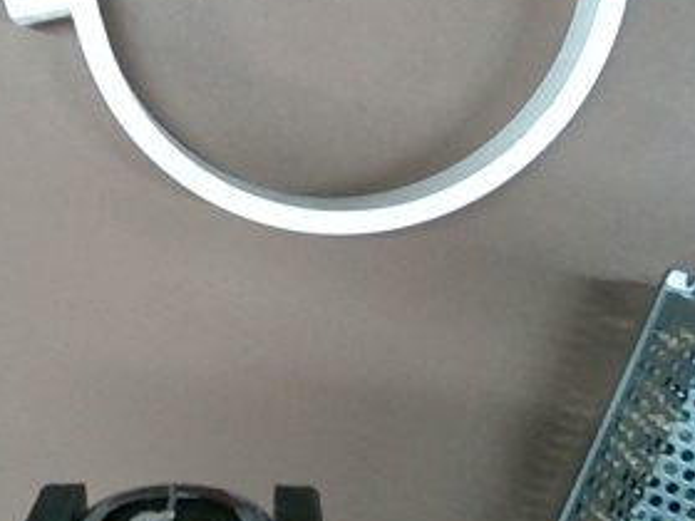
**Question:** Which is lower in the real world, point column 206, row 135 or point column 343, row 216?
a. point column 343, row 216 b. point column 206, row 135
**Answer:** b.

